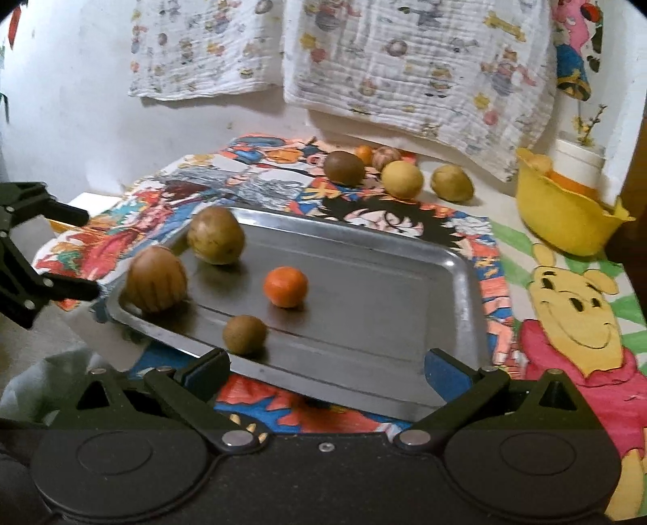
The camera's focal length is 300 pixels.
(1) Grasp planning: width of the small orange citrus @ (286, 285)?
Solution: 34mm
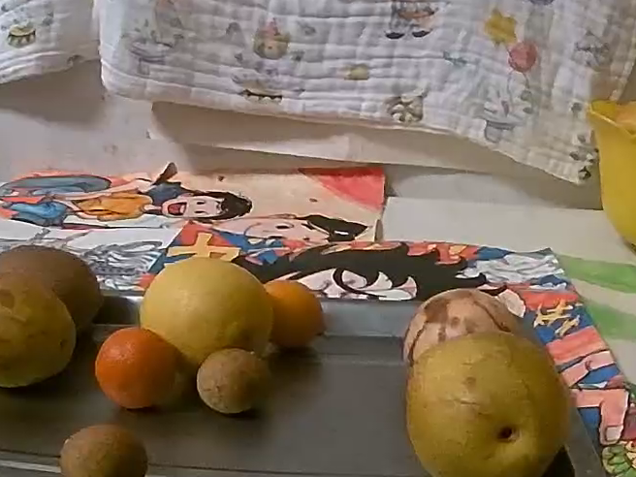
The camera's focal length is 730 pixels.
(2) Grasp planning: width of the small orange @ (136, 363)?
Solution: 36mm
